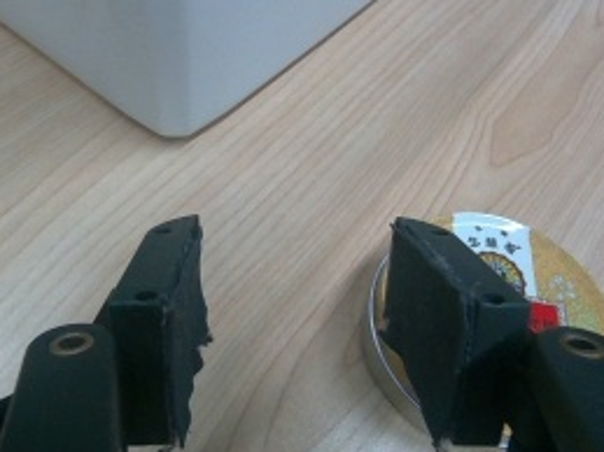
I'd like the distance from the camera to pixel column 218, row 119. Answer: 204 mm.
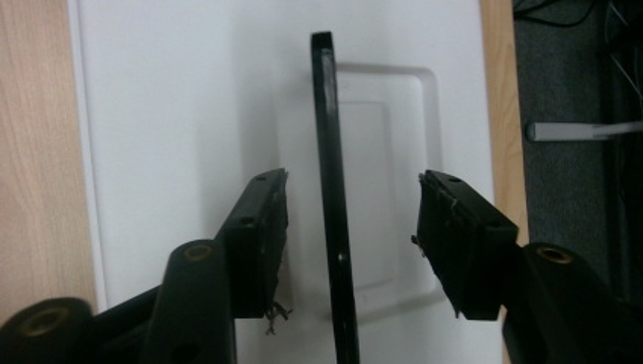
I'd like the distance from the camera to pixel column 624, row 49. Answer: 1355 mm.
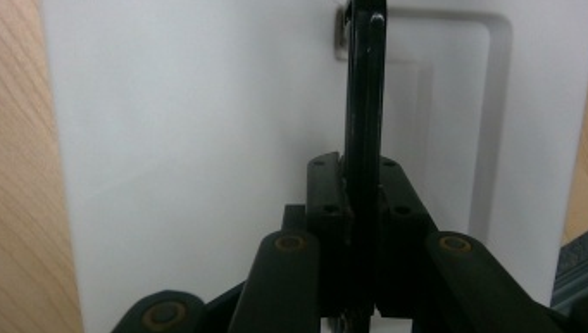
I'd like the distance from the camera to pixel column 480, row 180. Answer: 160 mm.
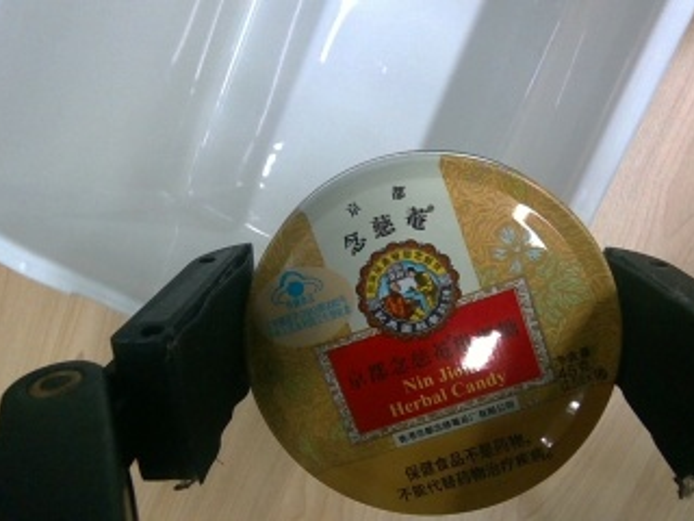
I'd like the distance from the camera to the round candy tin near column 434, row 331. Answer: 82 mm.
